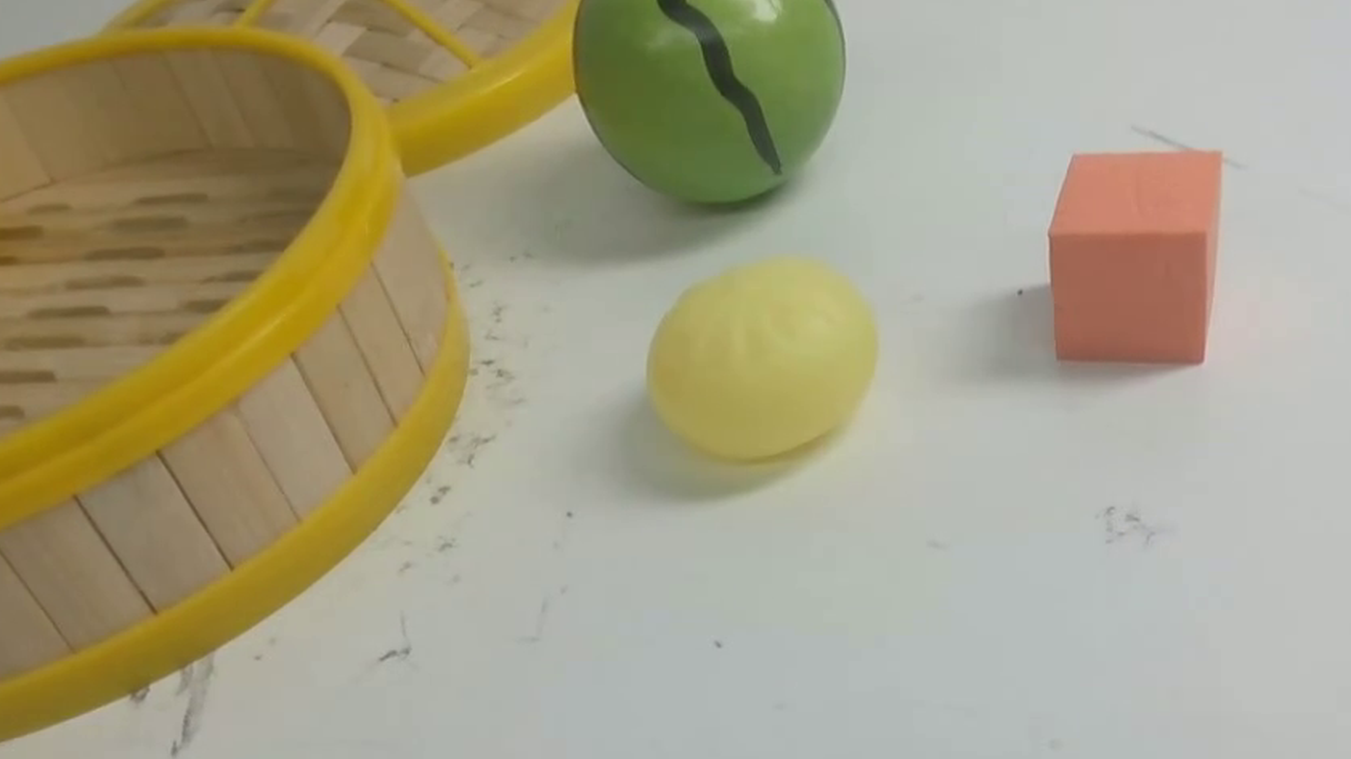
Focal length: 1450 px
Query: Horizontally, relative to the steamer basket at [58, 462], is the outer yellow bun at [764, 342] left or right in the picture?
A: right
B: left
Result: A
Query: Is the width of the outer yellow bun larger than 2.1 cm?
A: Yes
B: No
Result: A
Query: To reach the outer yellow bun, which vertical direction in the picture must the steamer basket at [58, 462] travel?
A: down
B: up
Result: B
